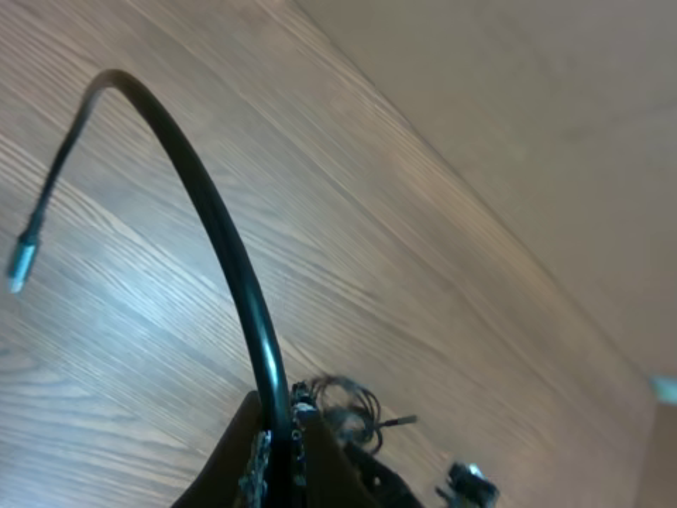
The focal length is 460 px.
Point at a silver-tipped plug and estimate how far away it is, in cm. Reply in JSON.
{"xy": [26, 246], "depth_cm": 44.1}
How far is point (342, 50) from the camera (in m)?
0.642
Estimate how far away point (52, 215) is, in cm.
45.4
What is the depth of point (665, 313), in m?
0.772
